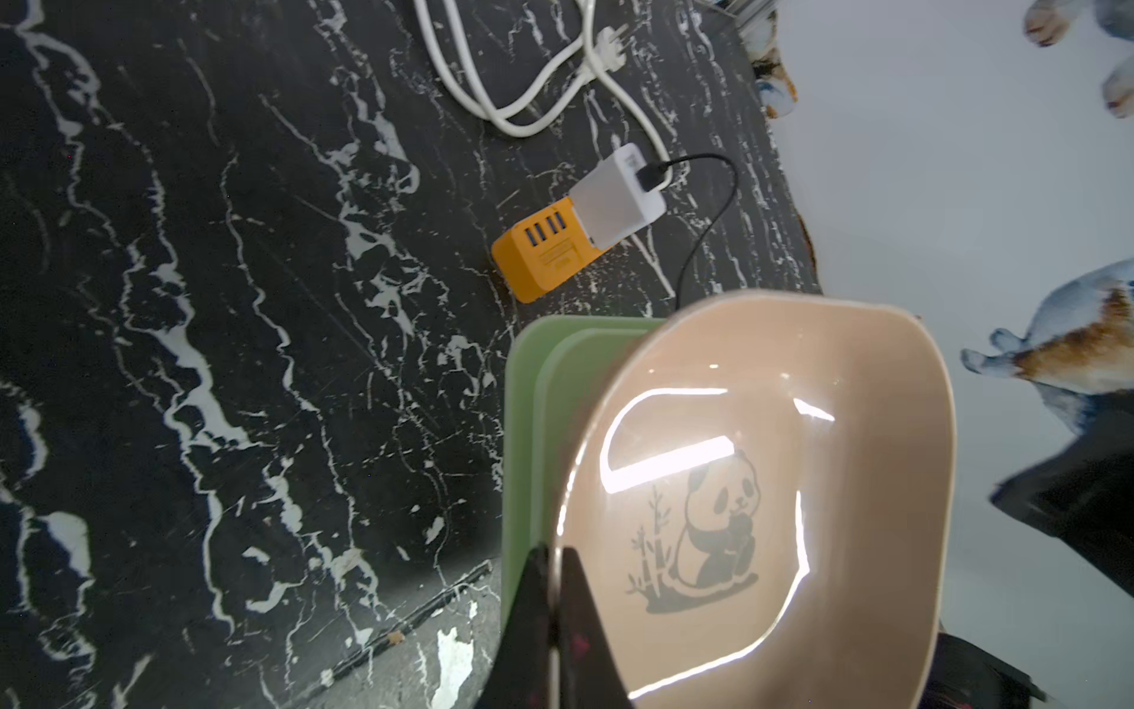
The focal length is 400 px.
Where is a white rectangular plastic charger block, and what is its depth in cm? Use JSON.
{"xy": [616, 208], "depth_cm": 27.4}
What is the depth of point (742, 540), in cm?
15.5
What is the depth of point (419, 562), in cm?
22.8
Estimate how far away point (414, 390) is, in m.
0.241
